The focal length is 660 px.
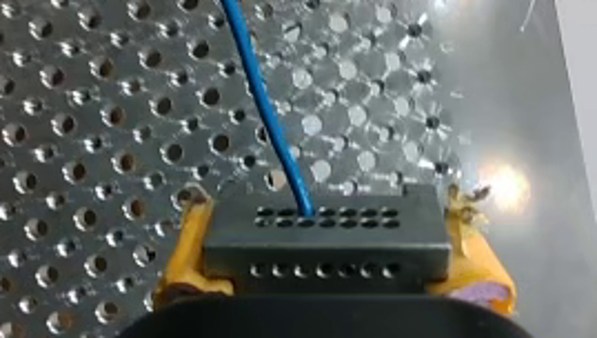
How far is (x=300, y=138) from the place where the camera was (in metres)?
0.280

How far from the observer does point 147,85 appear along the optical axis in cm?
27.8

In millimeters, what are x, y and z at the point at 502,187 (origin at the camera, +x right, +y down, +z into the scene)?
(88, 8, 283)

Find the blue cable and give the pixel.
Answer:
[251,81]

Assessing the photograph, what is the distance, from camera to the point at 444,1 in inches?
11.03

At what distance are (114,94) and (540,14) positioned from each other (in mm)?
182

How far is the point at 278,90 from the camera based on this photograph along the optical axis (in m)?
0.279

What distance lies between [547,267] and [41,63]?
229 millimetres

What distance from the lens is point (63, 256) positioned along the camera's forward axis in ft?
0.915

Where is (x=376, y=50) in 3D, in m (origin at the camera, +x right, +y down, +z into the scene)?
(0.033, -0.050, 0.280)

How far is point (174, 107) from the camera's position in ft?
0.912

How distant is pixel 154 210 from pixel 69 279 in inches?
1.76

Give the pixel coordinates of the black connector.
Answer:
[322, 241]

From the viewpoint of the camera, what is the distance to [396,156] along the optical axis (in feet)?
0.922

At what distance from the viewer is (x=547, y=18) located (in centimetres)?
28.1
